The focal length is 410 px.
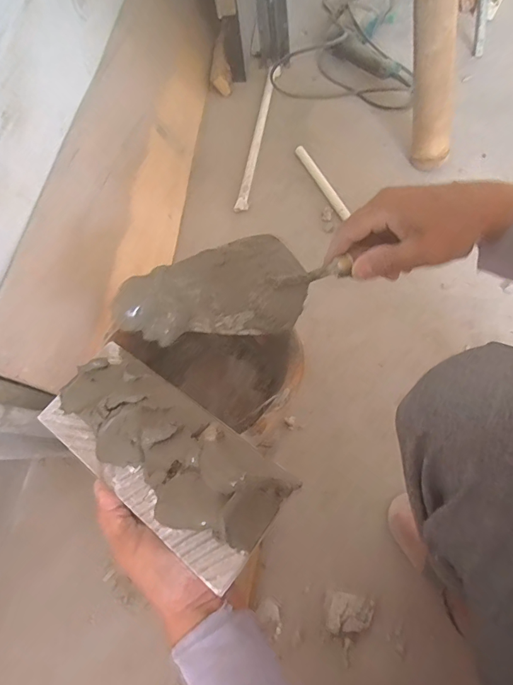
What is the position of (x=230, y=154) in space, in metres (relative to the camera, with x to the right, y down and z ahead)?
(-0.055, -0.393, 0.866)

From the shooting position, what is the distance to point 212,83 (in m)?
0.967

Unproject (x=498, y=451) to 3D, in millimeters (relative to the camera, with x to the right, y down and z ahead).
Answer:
(127, 58, 217)

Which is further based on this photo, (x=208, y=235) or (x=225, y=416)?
(x=208, y=235)

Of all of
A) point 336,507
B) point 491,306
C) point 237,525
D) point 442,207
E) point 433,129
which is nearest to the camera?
point 237,525

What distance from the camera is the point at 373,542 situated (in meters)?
0.558

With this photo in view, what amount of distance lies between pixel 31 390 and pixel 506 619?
0.531 metres

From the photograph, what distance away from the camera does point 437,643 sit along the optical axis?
19.59 inches

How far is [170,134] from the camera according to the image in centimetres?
85.0

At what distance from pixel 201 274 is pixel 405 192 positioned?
0.181m

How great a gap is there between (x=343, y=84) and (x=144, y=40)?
1.544 feet

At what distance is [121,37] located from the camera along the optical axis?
2.572 feet

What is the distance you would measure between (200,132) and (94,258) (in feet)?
1.509

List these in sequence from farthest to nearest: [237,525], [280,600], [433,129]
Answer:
[433,129] > [280,600] > [237,525]

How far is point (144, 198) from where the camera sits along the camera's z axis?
74.5cm

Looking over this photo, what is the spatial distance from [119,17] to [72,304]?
0.598m

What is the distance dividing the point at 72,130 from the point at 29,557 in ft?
2.027

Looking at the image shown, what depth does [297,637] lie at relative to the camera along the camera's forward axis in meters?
0.507

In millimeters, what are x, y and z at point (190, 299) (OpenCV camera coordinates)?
(-58, -37, 358)

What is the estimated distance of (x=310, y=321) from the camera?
68.1 centimetres

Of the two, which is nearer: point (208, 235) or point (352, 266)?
point (352, 266)

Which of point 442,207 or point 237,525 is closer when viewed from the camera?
point 237,525

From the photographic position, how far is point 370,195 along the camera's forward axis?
0.840 meters
